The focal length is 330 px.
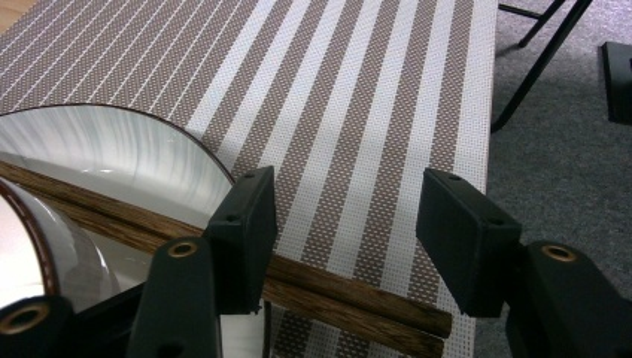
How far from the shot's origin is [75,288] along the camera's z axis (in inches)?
2.21

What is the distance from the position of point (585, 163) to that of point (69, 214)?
3.400ft

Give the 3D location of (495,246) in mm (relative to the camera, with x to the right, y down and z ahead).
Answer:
(39, 15, 70)

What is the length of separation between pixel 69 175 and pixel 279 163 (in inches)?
3.77

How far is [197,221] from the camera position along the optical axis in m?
0.13

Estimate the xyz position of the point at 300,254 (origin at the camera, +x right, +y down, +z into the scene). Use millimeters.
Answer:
(-6, 32, 138)

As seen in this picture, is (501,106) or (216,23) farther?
(501,106)

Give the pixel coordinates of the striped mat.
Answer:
(358,112)

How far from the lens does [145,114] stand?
5.29 inches

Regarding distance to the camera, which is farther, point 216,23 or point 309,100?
point 216,23

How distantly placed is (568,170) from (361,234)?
0.90 metres

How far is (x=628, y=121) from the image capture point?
0.85 metres

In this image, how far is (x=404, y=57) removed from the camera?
0.611ft

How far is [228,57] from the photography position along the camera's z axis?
19.1 cm

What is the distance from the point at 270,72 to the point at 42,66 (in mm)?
140

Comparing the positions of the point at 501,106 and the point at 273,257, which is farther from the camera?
the point at 501,106

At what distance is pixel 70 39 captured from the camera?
20.4 cm

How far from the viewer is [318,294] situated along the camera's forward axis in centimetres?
8.8
